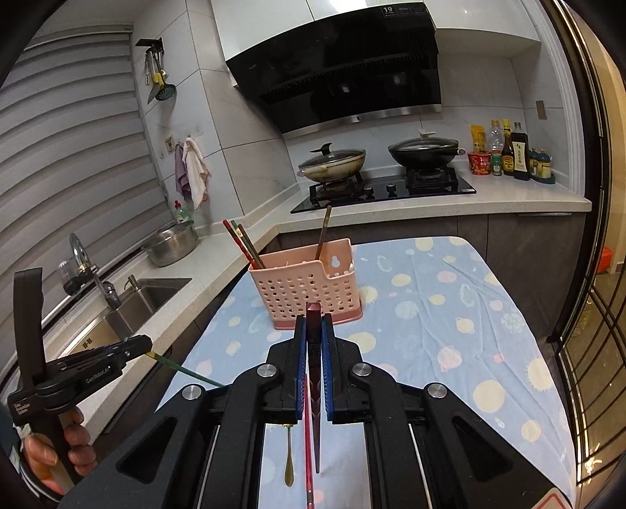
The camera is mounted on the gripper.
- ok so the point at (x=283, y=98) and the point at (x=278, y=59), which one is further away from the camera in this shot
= point at (x=283, y=98)
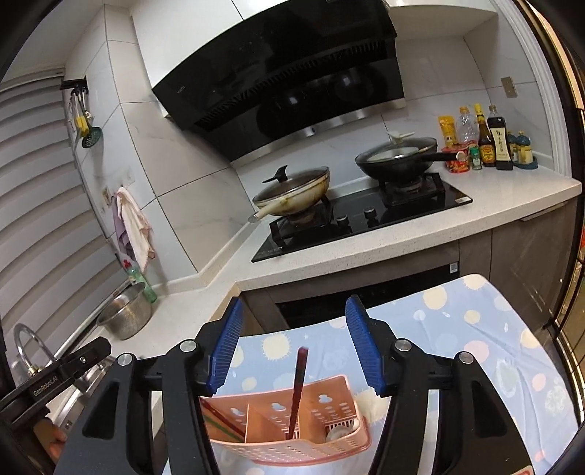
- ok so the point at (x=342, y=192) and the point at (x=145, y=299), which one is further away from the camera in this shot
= point at (x=342, y=192)
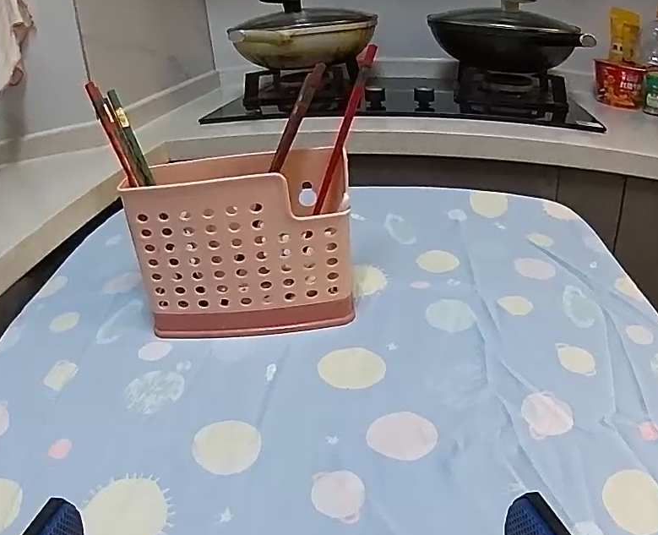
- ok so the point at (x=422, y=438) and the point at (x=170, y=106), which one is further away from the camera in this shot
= point at (x=170, y=106)
